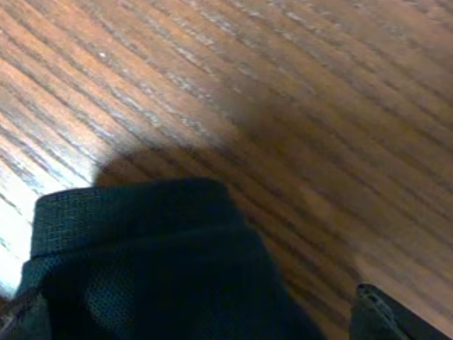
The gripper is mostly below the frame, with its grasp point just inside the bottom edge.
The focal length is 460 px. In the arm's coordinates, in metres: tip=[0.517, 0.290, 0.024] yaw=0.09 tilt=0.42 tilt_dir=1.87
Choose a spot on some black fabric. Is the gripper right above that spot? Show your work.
Black fabric: at (183, 333)
Where the gripper would land: (200, 308)
Gap right in the image ≈ -0.003 m
Gap up in the image ≈ -0.005 m
Image right, in the arm's axes = (cos(yaw), sin(yaw)) = (cos(0.09), sin(0.09)) = (0.996, 0.090)
Image up, in the arm's axes = (-sin(yaw), cos(yaw)) = (-0.090, 0.996)
Move = gap right · image right + gap up · image up = -0.003 · (0.996, 0.090) + (-0.005) · (-0.090, 0.996) = (-0.003, -0.005) m
Goal = tip + move = (0.517, 0.290) + (-0.003, -0.005) = (0.514, 0.285) m
Length of the move = √((-0.003)² + (-0.005)²) = 0.006 m
Lined up (within 0.02 m)? 0.006 < 0.02, so yes
